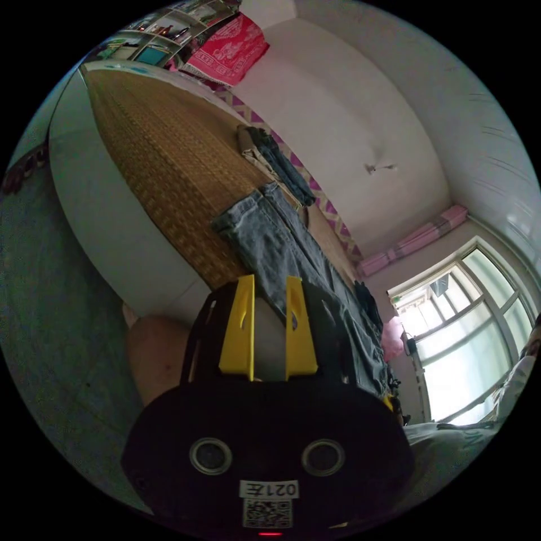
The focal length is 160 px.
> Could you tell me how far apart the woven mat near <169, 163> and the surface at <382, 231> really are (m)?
2.618 m
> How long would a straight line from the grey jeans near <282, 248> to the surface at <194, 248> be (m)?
0.146 m
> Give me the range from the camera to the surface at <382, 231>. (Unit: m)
1.997 m
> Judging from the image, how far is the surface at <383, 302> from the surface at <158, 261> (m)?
2.167 m
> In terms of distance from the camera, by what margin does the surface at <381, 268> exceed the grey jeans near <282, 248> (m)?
1.678 m
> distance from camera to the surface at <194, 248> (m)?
0.194 m
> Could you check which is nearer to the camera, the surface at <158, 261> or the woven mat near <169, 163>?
the woven mat near <169, 163>
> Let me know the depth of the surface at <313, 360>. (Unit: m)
0.064 m
